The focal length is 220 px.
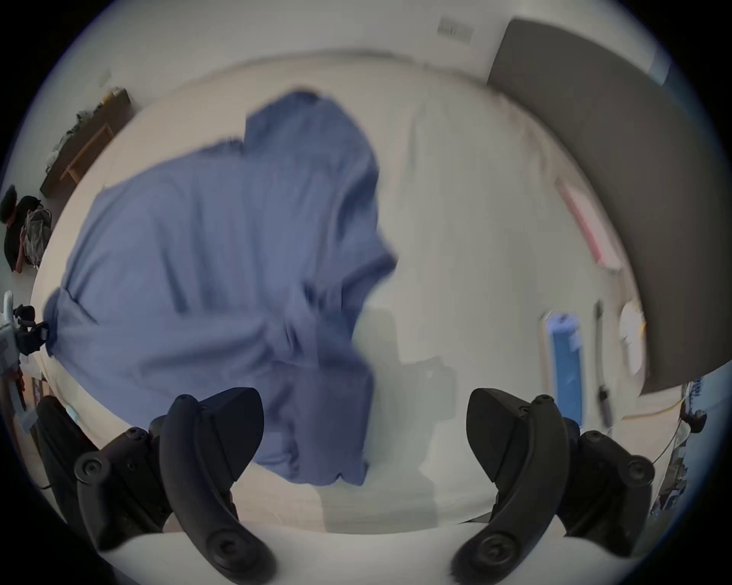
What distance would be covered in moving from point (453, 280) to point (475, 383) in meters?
0.10

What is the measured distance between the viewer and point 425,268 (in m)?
0.19

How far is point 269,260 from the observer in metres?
0.19

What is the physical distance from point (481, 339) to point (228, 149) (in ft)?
1.30

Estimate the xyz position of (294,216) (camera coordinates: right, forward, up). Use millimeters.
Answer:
(-73, 206, 78)

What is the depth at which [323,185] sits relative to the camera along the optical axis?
213mm

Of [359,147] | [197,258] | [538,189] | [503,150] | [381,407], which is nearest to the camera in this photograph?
[381,407]

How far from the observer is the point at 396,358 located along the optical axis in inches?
6.47

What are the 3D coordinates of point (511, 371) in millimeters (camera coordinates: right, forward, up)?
(139, 168, -75)

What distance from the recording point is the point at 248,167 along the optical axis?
22.1 cm

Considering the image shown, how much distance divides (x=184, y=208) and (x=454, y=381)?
0.35 m

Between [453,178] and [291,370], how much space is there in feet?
0.96

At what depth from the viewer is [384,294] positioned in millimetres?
180

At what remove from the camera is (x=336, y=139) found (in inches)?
9.63

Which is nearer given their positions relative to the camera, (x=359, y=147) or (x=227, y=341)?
(x=227, y=341)

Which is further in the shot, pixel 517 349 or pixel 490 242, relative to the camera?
pixel 490 242

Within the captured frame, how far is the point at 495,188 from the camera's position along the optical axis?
0.831ft

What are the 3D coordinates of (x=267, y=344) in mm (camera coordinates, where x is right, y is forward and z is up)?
(-80, 161, -42)

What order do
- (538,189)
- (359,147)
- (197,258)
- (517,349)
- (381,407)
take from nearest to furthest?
(381,407) < (517,349) < (197,258) < (359,147) < (538,189)

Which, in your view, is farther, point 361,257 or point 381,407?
point 361,257

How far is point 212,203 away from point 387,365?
0.27 meters

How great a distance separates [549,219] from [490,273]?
0.20m

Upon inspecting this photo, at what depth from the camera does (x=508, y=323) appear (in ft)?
0.60
